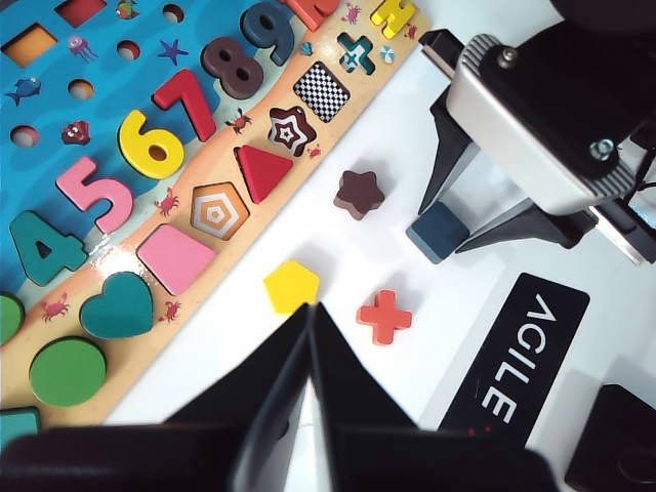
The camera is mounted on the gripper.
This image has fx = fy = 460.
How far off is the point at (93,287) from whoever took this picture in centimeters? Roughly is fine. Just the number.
25
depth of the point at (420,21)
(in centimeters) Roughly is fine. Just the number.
37
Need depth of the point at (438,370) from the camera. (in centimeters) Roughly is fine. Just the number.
30
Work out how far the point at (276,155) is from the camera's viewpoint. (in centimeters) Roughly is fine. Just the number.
30
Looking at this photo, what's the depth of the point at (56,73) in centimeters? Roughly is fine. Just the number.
26
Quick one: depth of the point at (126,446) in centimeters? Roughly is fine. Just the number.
6
